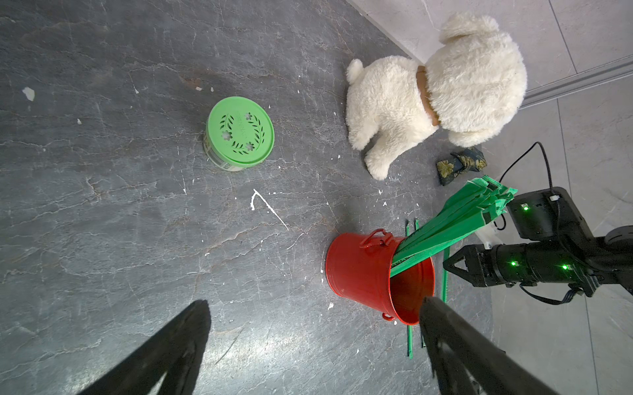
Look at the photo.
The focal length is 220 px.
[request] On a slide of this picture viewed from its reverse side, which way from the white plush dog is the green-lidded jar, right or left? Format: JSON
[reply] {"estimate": "right"}
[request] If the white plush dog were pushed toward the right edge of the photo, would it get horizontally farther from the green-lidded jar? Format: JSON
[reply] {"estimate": "yes"}
